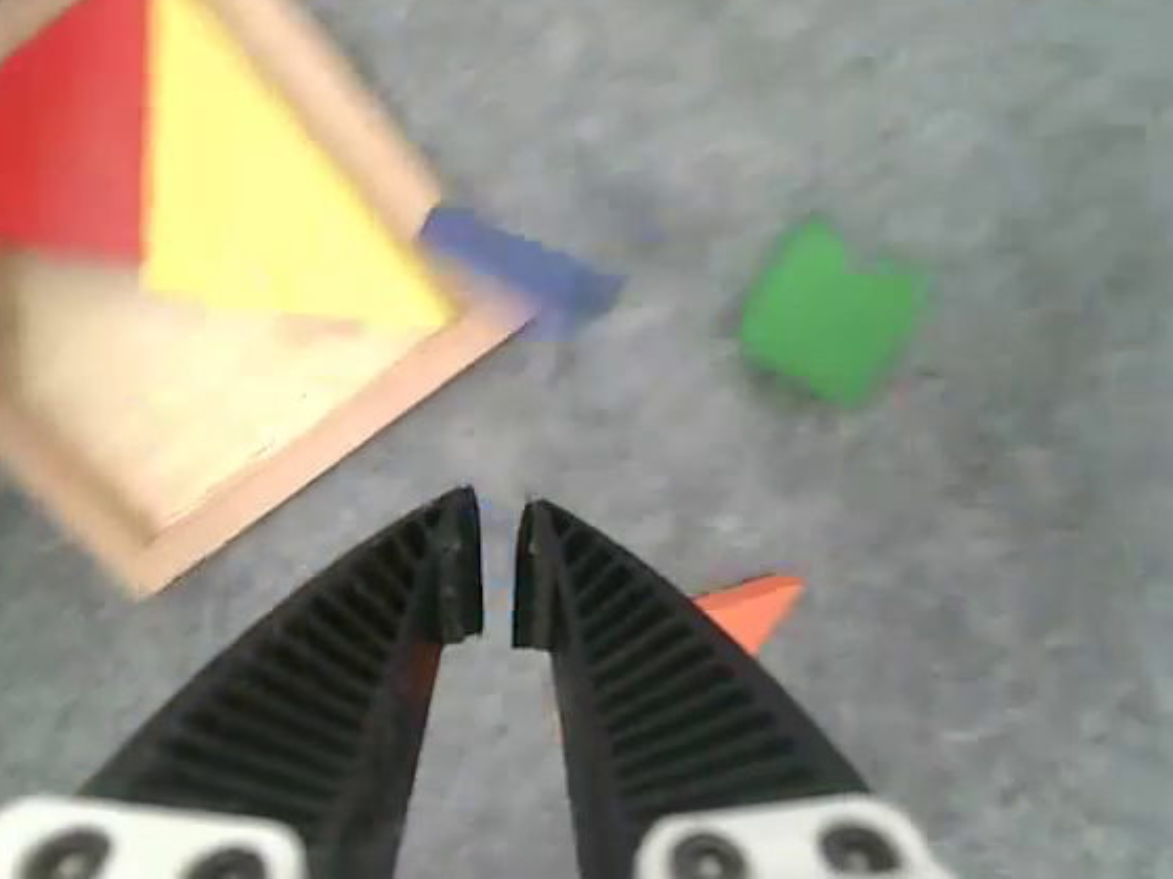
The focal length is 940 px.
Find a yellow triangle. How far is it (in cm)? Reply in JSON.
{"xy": [259, 223], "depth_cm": 21.9}
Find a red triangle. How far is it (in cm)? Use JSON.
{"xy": [30, 160], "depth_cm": 20.8}
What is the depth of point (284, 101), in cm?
21.3
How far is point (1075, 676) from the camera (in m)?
0.272
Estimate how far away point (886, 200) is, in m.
0.235
